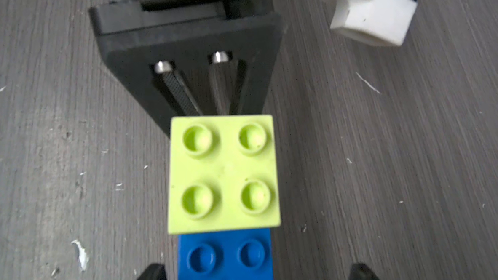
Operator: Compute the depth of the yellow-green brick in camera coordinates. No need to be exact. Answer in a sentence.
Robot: The yellow-green brick sits about 0.09 meters away.
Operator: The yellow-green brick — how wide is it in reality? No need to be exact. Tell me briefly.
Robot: Close to 0.03 meters.
